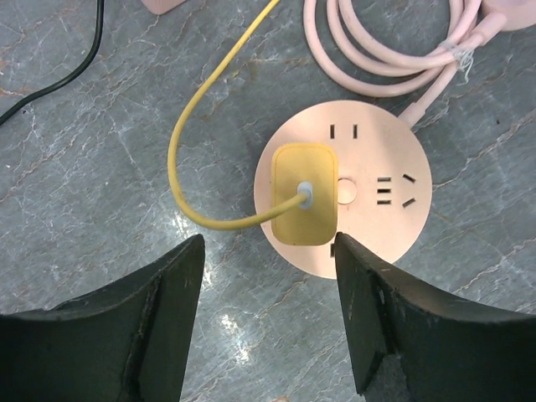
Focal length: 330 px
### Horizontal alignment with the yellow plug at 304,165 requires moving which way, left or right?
Right.

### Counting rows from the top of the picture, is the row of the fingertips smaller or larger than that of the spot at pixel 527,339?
Smaller.

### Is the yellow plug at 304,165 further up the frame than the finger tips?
Yes.

